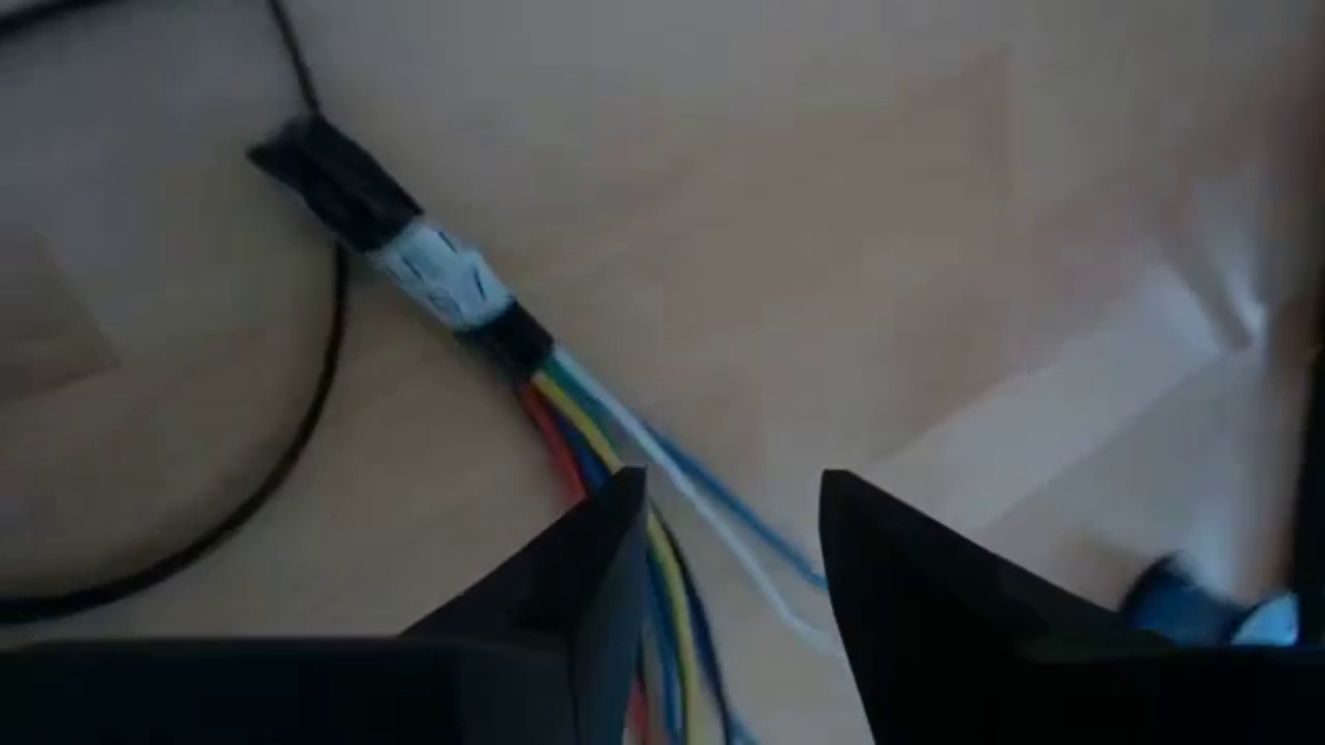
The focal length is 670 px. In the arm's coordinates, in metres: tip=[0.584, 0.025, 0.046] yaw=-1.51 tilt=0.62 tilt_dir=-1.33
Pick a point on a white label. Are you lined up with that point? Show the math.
White label: at (444, 276)
Where the gripper would land if lowered vertically: (640, 437)
Gap right in the picture ≈ -0.037 m
Gap up in the picture ≈ 0.034 m
Picture right, in the arm's axes = (cos(yaw), sin(yaw)) = (cos(-1.51), sin(-1.51)) = (0.061, -0.998)
Picture up, in the arm's axes = (-sin(yaw), cos(yaw)) = (0.998, 0.061)
Move = gap right × picture right + gap up × picture up = -0.037 × (0.061, -0.998) + 0.034 × (0.998, 0.061) = (0.032, 0.039) m
New position = tip + move = (0.584, 0.025) + (0.032, 0.039) = (0.616, 0.064) m
Distance to move = √(0.032² + 0.039²) = 0.050 m
Lined up (within 0.02 m)? 0.050 ≥ 0.02, so no
